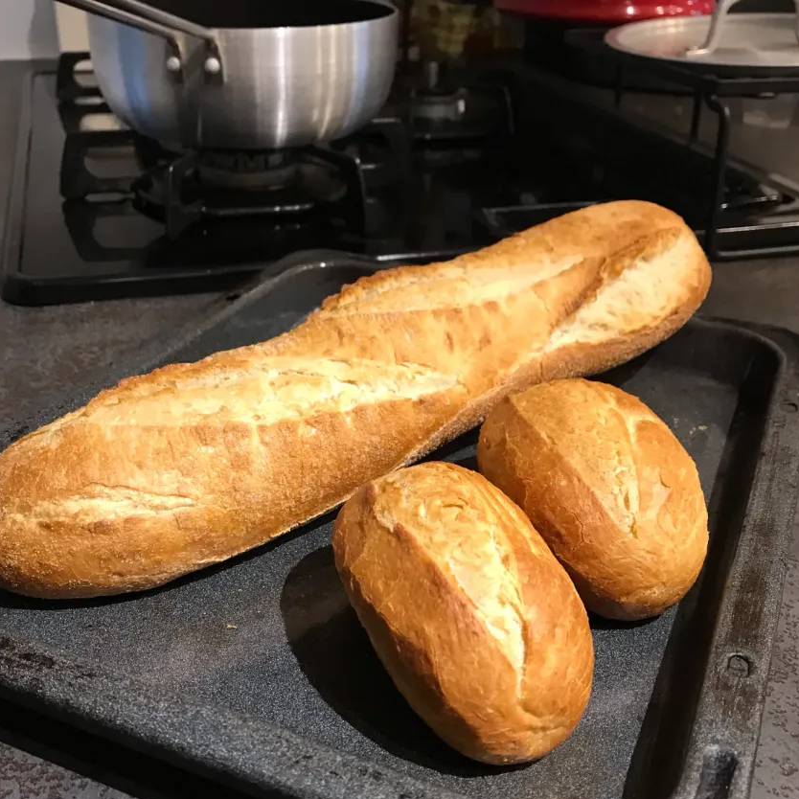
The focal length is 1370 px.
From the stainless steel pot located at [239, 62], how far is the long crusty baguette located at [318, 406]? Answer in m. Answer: I'd say 0.270 m.
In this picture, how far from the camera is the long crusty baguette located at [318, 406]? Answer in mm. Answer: It's 671 mm away.
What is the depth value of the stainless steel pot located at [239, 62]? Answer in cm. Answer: Maybe 84.2 cm.
